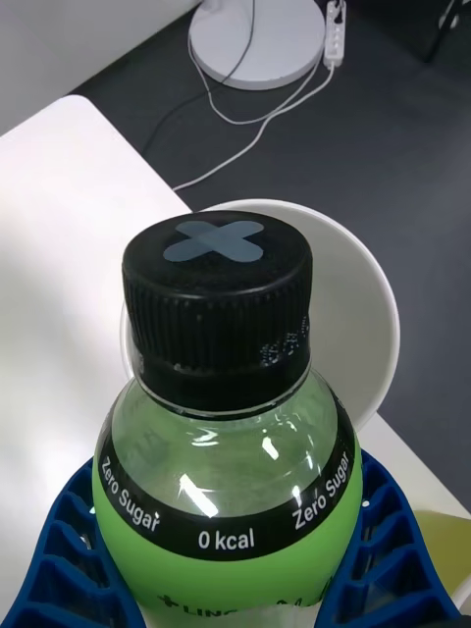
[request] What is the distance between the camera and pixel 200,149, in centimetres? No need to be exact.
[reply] About 148 cm.
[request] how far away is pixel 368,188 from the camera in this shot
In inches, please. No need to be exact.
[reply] 55 in, roughly.
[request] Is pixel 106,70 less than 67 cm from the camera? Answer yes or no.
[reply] no
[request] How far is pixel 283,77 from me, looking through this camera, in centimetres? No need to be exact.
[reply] 152 cm.
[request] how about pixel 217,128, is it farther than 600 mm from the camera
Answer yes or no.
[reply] yes
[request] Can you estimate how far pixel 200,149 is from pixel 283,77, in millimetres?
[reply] Around 451 mm.
